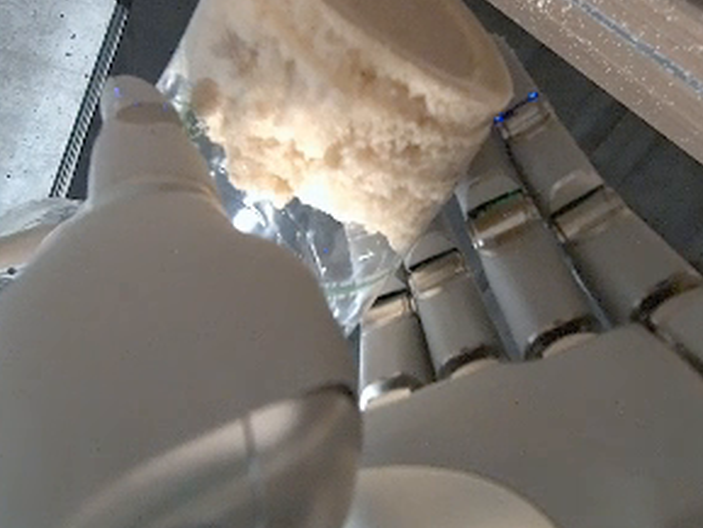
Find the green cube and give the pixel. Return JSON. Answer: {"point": null}
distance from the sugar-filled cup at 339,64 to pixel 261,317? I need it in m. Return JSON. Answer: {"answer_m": 0.054}
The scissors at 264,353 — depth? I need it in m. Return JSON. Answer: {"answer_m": null}
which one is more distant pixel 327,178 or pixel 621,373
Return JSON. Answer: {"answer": "pixel 327,178"}
